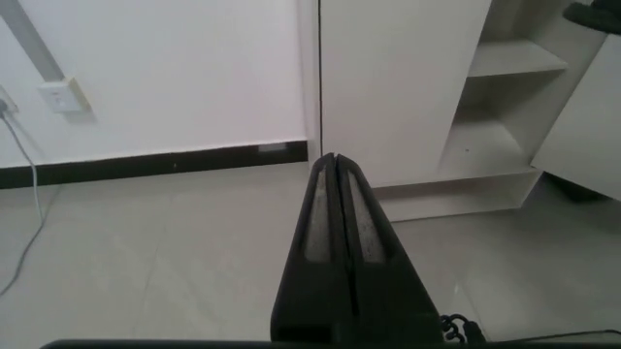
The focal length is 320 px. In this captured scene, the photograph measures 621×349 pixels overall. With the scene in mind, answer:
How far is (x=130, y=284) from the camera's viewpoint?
0.59 metres

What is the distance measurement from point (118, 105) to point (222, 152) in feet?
0.78

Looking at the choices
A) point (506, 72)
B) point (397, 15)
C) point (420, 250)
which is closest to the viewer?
point (397, 15)

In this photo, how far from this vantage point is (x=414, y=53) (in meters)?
0.43

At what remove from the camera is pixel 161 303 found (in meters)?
0.56

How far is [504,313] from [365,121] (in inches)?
15.96

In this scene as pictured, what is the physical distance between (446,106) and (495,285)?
1.126 feet

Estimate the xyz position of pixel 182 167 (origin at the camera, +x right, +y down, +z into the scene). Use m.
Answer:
(-0.305, -0.027, 0.775)

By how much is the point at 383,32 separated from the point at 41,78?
25.83 inches

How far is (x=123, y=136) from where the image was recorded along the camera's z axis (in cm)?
71.6

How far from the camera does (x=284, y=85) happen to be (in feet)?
2.24

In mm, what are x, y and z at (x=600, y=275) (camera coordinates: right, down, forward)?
(548, 182, 576)

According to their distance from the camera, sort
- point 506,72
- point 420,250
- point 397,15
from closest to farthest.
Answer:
point 397,15
point 506,72
point 420,250

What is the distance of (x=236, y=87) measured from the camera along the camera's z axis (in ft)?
2.21

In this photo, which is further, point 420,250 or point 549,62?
point 420,250

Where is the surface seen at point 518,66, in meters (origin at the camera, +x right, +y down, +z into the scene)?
(0.343, -0.181, 0.501)

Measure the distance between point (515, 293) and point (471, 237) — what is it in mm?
128

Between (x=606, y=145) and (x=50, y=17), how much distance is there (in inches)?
38.72

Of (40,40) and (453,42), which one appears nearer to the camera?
(453,42)

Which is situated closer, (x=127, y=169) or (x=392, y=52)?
(x=392, y=52)

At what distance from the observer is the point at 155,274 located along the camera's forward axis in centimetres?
60.0

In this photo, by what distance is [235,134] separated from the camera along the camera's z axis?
0.74 m

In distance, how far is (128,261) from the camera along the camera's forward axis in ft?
2.04
